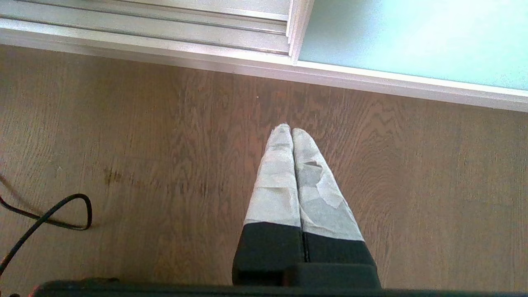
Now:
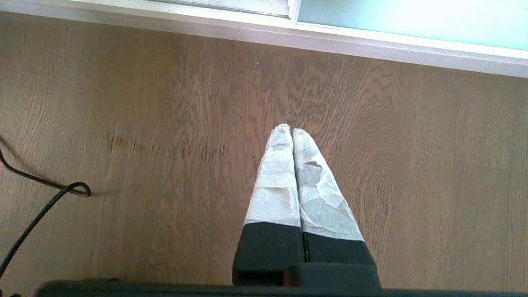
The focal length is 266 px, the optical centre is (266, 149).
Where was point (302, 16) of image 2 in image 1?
[303, 56]
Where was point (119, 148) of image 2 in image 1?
[117, 184]
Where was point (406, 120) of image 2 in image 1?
[407, 155]
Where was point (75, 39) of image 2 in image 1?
[72, 73]
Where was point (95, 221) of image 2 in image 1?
[93, 258]
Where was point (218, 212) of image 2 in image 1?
[216, 248]
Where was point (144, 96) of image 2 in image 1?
[142, 130]
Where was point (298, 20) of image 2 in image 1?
[299, 59]
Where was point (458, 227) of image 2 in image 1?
[459, 264]
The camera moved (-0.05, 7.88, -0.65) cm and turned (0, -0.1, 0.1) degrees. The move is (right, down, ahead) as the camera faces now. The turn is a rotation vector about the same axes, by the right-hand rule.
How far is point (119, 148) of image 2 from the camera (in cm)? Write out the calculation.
Same point in image 1: (117, 184)
Lens distortion: small
With the camera's turn undone = (117, 184) rotated by (0, 0.1, -0.1) degrees = (118, 184)
Disparity in y = 184 - 148 = 36 px
Pixels from centre = 184 - 149 = 35 px
Depth = (focal length * move down - pixels from centre * move ahead) / disparity = (266 * 7.88 - 35 * (-0.65)) / 36 = (2096.08 - (-22.75)) / 36 = 2118.83 / 36 = 58.9 cm
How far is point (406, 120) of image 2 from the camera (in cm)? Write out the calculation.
Same point in image 1: (407, 155)
Lens distortion: small
With the camera's turn undone = (407, 155) rotated by (0, 0.1, -0.1) degrees = (408, 155)
Disparity in y = 155 - 120 = 35 px
Pixels from centre = 155 - 149 = 6 px
Depth = (focal length * move down - pixels from centre * move ahead) / disparity = (266 * 7.88 - 6 * (-0.65)) / 35 = (2096.08 - (-3.9)) / 35 = 2099.98 / 35 = 60.0 cm
